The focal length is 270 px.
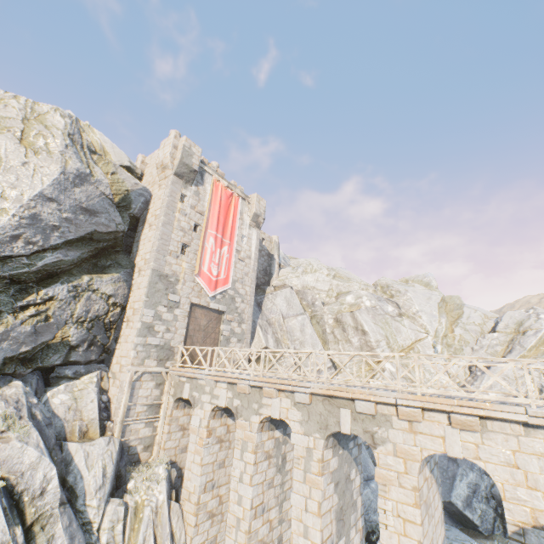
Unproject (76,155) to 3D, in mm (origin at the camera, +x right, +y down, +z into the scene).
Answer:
(-9979, -5979, 13914)

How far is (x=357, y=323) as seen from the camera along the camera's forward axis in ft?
87.5

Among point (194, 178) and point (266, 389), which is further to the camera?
point (194, 178)

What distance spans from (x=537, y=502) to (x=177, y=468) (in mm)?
14903

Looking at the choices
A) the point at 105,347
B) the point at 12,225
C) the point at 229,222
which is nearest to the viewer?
the point at 12,225

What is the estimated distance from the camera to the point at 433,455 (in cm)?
997

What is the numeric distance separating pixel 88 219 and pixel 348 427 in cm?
1508

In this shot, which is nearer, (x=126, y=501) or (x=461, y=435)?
(x=461, y=435)

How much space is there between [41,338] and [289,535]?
543 inches

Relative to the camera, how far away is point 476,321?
91.2 ft

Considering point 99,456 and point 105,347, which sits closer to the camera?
point 99,456

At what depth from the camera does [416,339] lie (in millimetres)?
25312

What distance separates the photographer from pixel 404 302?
29.2 meters

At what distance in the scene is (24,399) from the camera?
10.4 metres

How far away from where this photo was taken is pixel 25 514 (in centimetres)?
864

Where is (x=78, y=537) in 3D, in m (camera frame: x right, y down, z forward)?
(-6.67, 9.16, 9.38)

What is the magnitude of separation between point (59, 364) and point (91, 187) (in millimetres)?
8814

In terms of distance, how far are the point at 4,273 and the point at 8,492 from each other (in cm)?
748

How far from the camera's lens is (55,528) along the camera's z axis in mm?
8938

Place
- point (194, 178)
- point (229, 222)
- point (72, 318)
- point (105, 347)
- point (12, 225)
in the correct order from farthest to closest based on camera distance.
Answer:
point (229, 222)
point (194, 178)
point (105, 347)
point (72, 318)
point (12, 225)

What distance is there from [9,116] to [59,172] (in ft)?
12.4

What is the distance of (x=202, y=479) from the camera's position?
40.3ft

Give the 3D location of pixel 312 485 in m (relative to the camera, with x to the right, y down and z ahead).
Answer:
(1.38, 7.31, 9.30)
